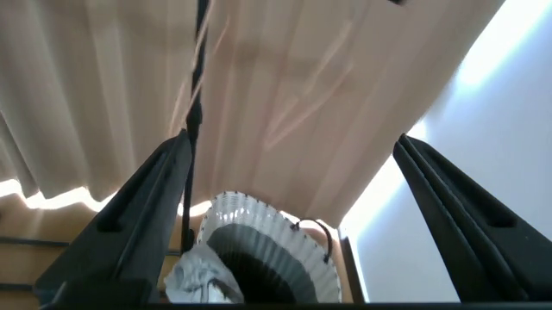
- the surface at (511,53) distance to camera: 0.770 m.
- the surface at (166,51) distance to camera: 0.772 m.
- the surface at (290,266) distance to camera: 0.919 m.
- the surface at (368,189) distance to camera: 1.182 m.
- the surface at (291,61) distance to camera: 0.866 m.
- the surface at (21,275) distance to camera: 0.945 m.
